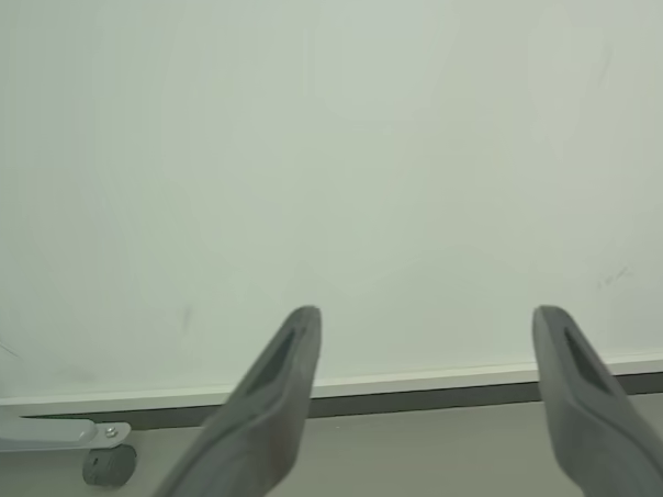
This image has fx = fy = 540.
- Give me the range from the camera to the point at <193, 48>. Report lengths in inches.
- 22.8 inches
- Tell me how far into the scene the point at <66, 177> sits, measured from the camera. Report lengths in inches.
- 25.4 inches
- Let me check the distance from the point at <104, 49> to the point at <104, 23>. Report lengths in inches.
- 1.0 inches
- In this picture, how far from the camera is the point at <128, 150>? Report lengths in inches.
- 24.7 inches
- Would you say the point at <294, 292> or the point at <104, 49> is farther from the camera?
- the point at <294, 292>
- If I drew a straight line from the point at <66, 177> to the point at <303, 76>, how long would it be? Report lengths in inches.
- 11.4 inches
